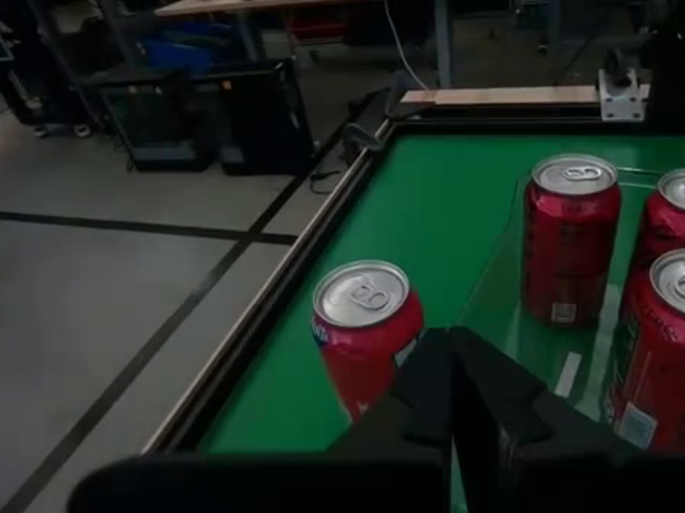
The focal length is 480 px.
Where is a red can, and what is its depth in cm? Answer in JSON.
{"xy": [574, 194], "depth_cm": 30.7}
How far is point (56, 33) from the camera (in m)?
3.056
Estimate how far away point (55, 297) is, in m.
2.031
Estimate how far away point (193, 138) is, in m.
2.726
